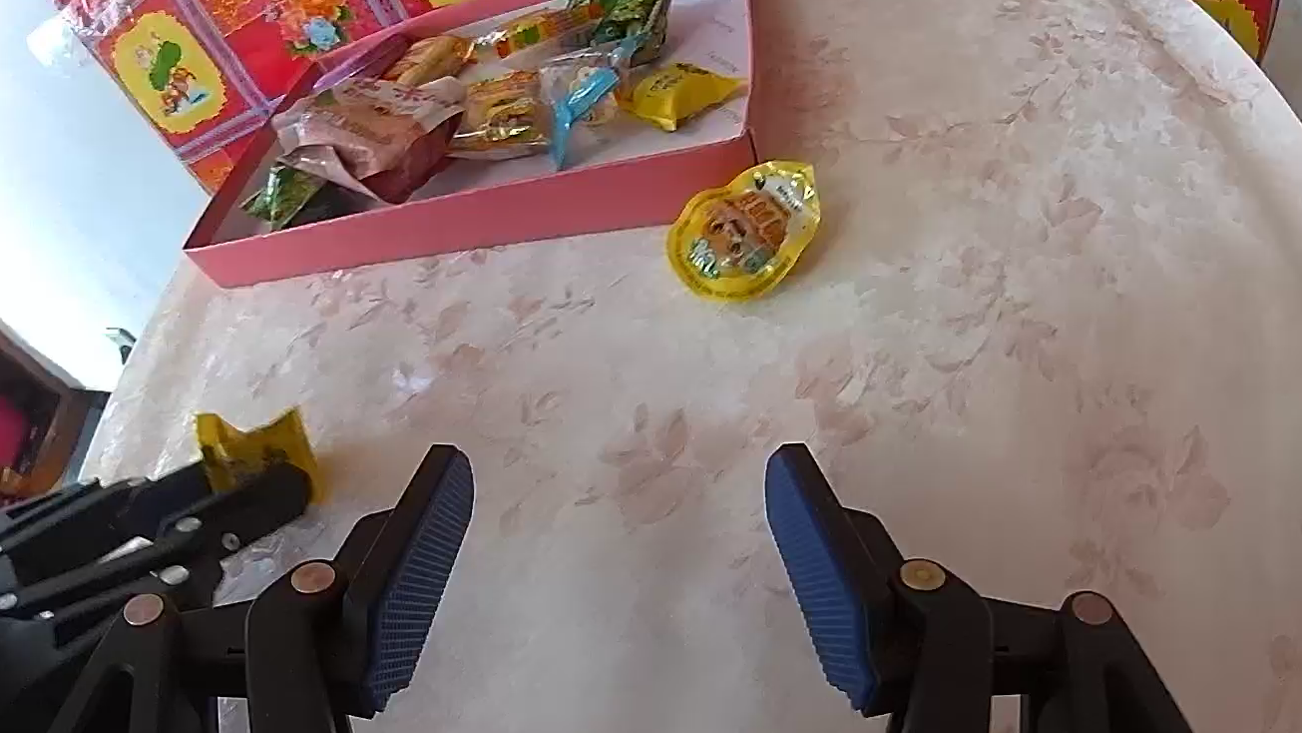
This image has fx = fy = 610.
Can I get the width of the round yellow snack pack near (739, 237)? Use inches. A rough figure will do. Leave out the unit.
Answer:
2
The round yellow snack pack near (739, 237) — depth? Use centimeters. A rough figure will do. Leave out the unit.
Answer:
17
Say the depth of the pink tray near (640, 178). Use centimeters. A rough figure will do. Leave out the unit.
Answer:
19
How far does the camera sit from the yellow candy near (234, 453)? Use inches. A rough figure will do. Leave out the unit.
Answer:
6
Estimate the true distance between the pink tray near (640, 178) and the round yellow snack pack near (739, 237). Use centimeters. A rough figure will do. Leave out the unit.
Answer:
4
